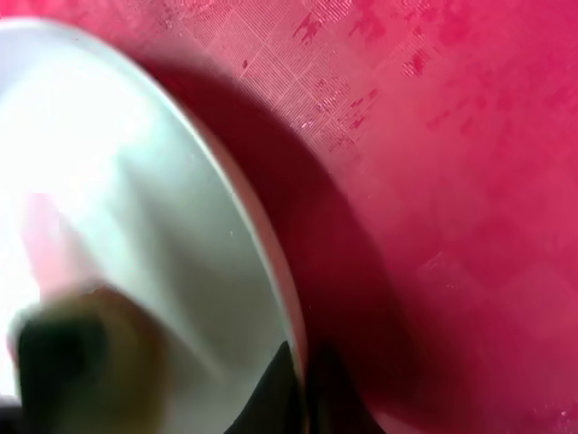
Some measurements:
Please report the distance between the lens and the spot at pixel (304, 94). 0.092 m.
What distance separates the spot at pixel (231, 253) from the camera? 0.103 m.
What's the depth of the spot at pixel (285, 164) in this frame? 0.096 m.
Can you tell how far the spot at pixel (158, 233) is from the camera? 0.115 m.
